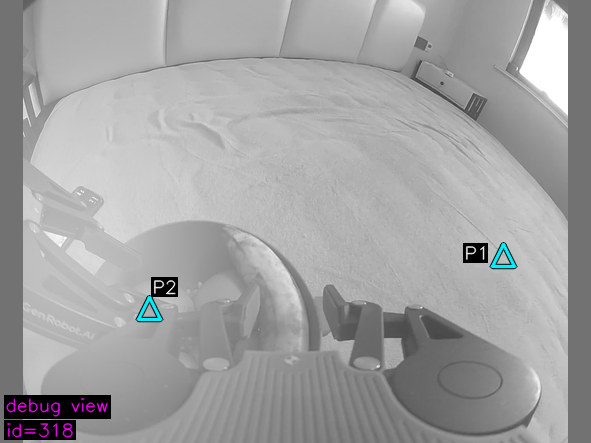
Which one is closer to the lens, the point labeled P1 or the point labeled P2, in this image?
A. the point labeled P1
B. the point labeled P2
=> B
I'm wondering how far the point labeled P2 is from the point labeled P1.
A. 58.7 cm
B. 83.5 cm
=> A
